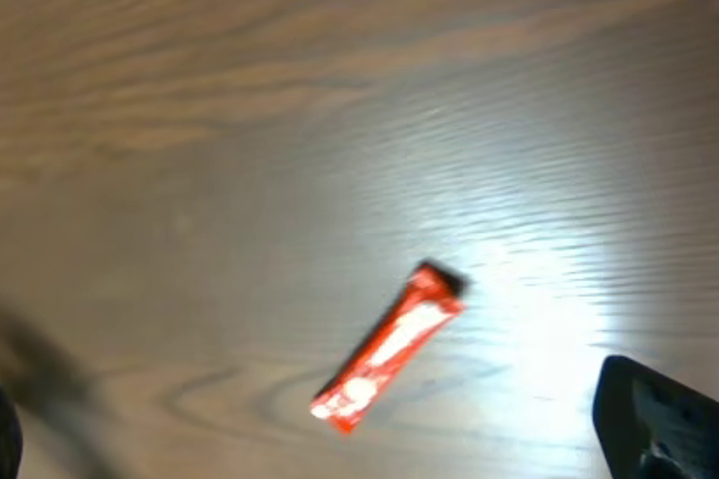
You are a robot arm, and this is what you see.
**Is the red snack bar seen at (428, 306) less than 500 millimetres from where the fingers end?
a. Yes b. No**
a.

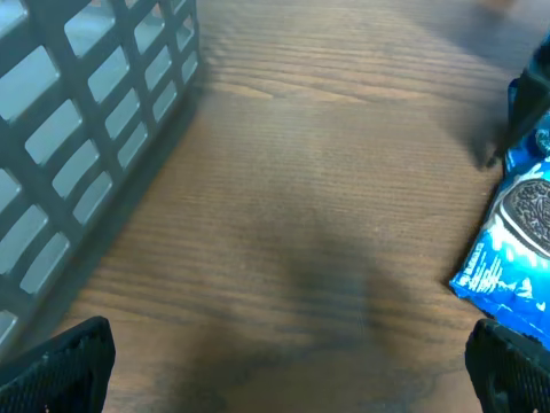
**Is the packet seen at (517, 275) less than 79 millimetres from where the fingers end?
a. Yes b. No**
b.

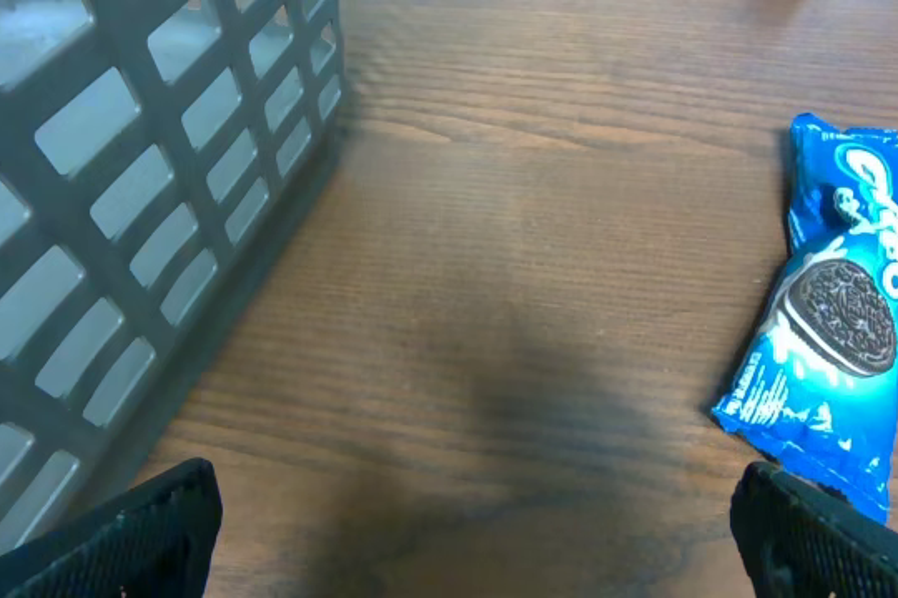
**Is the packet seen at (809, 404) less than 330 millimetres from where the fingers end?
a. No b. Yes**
b.

